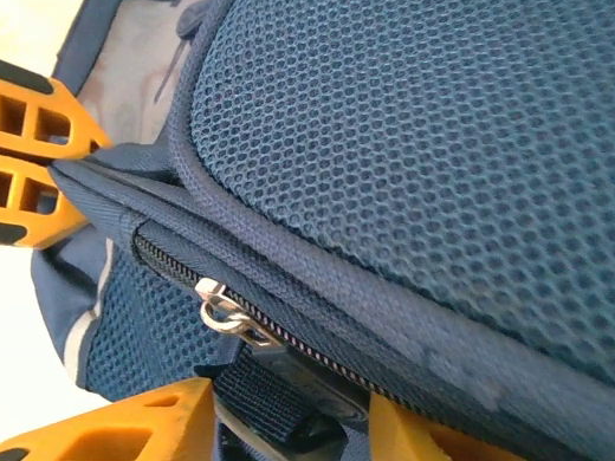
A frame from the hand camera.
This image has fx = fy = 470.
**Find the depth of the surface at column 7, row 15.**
403 mm

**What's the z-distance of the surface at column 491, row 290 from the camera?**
71 mm

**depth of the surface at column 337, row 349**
84 mm

